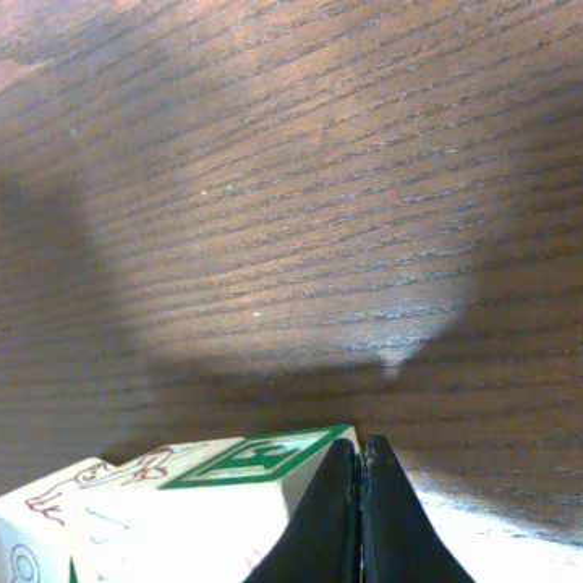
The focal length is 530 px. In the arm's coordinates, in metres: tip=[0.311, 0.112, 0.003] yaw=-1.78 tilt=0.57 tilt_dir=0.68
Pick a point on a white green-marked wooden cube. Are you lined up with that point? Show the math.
White green-marked wooden cube: at (242, 463)
Spot straight below the gripper: (380, 454)
Error right in the picture ≈ -0.021 m
Error up in the picture ≈ 0.001 m
Picture right, in the arm's axes = (cos(yaw), sin(yaw)) = (cos(-1.78), sin(-1.78)) = (-0.208, -0.978)
Picture up, in the arm's axes = (-sin(yaw), cos(yaw)) = (0.978, -0.208)
Move = error right * picture right + error up * picture up = -0.021 * (-0.208, -0.978) + 0.001 * (0.978, -0.208) = (0.005, 0.020) m
New position = tip + move = (0.311, 0.112) + (0.005, 0.020) = (0.316, 0.132) m
Distance to move = sqrt(0.005^2 + 0.020^2) = 0.021 m
Lined up (within 0.02 m)? 0.021 >= 0.02, so no
